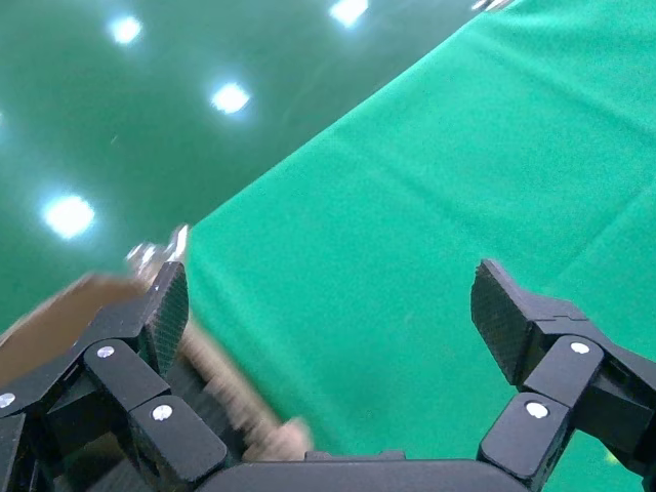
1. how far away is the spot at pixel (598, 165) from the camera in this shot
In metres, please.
0.565
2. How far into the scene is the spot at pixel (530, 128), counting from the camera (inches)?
23.3
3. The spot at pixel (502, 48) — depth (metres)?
0.656
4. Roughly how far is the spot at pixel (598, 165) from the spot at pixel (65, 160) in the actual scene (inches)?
26.5
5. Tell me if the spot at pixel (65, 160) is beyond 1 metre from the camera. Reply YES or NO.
NO.
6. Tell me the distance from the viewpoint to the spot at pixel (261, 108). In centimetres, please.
60.2
